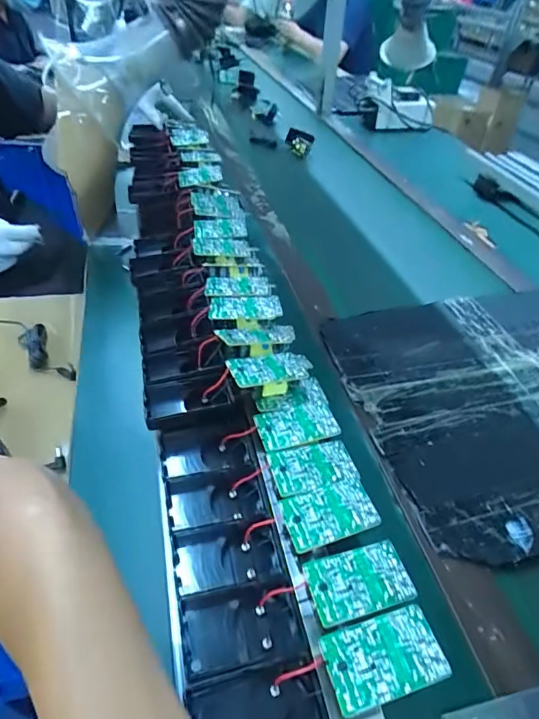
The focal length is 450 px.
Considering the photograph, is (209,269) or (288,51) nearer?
(209,269)

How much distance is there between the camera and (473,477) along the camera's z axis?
17.18 inches

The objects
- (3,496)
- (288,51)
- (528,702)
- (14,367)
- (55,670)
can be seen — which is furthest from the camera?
(288,51)

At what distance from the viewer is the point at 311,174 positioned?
114.0cm

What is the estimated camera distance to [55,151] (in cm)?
70.4

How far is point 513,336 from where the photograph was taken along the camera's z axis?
2.011 ft

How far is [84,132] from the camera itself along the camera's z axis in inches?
26.06

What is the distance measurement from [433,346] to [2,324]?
0.557 metres

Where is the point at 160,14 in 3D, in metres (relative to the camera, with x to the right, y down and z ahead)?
(-0.155, -0.493, 0.645)

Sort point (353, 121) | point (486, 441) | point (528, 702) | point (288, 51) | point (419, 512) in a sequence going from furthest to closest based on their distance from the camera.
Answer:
point (288, 51)
point (353, 121)
point (486, 441)
point (419, 512)
point (528, 702)

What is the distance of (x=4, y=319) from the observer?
589mm

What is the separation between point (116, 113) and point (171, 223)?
24.6 centimetres

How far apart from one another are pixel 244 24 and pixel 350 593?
2675 mm

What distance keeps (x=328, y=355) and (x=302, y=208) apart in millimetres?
804

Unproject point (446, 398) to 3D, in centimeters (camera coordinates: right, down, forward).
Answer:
(20.1, 4.5, 51.3)

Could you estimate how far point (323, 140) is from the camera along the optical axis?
43.27 inches

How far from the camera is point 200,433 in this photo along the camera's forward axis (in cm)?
37.3

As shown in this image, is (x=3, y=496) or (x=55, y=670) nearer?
(x=55, y=670)

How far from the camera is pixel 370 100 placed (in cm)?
127.5

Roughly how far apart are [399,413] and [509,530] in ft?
0.490

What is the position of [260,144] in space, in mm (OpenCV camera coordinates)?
(-24, -548, 1149)

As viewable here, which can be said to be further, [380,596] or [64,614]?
[380,596]

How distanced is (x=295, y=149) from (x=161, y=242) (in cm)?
69.3
